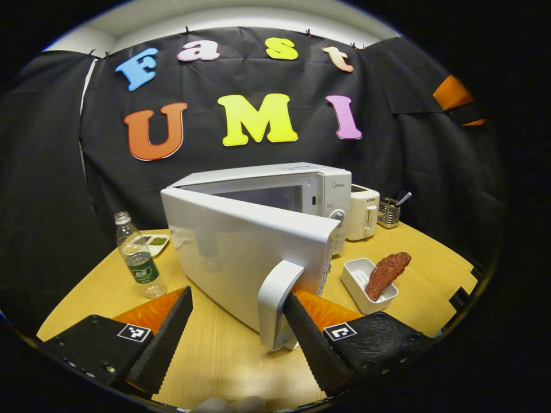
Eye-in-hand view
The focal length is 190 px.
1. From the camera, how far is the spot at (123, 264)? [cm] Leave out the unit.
38.0
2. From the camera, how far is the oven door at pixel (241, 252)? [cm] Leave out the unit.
17.9
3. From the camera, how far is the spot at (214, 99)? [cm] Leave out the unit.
66.9
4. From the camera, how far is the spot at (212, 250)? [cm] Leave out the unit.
22.1
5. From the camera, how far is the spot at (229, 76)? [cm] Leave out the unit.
65.0
